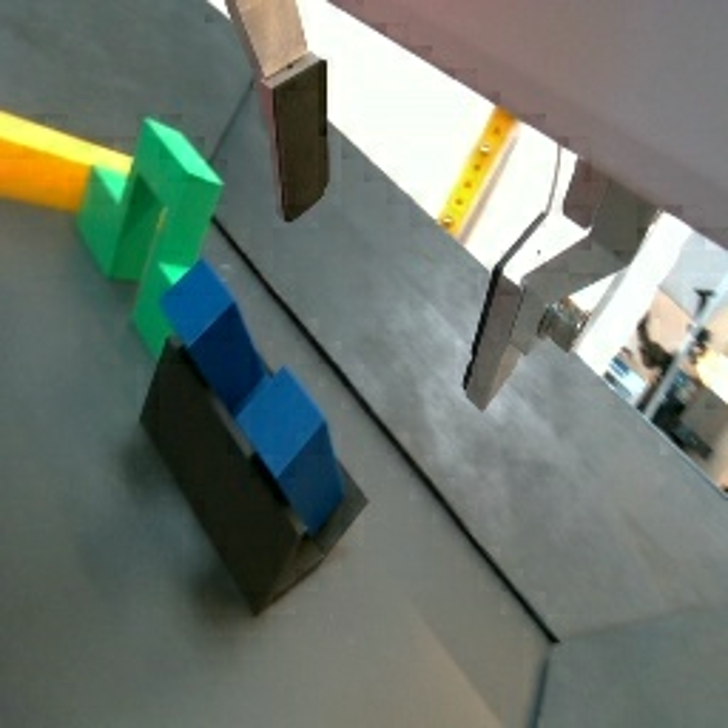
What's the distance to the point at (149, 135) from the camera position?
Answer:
I'd say 12.5 in.
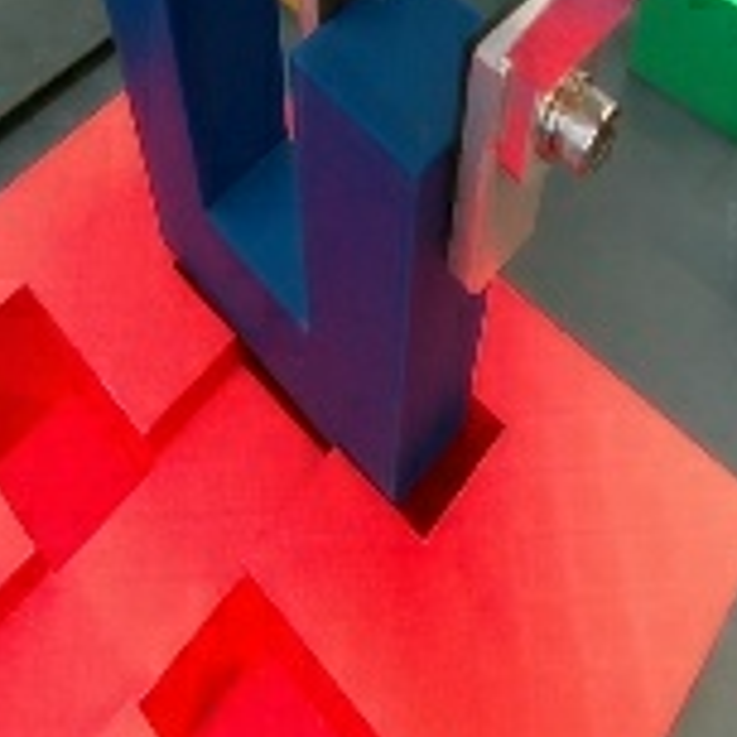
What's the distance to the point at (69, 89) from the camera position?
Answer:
I'd say 14.0 in.
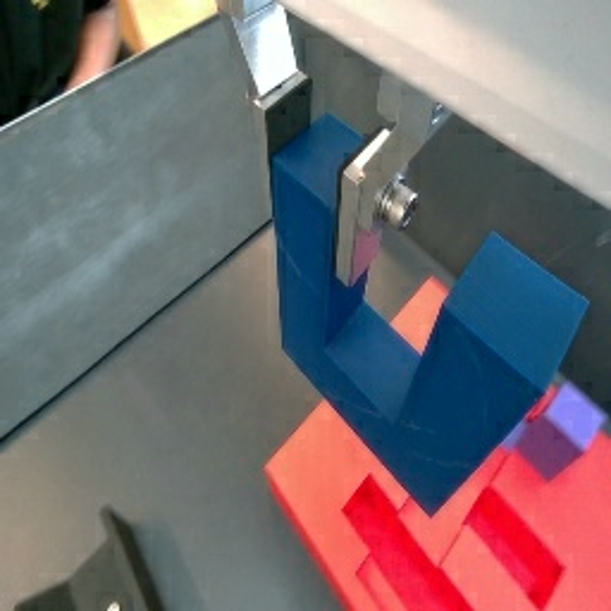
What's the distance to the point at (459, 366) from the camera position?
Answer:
I'd say 4.4 in.
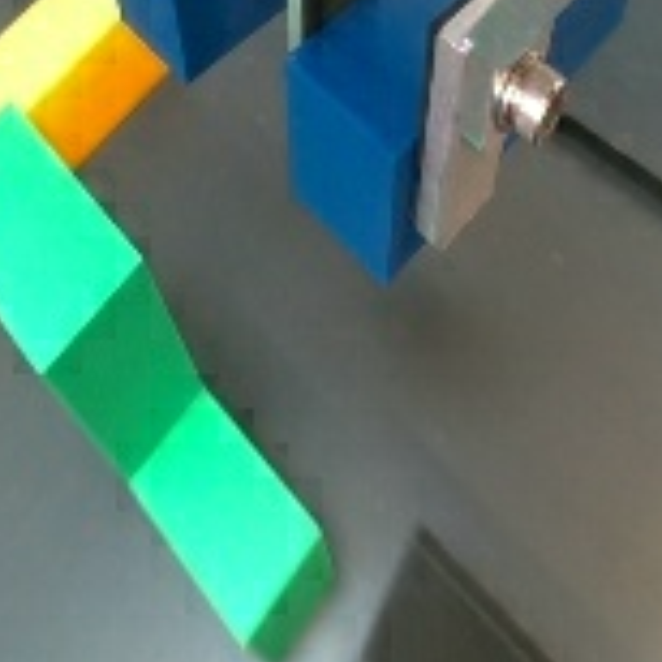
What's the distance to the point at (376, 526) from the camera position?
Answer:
I'd say 9.1 in.
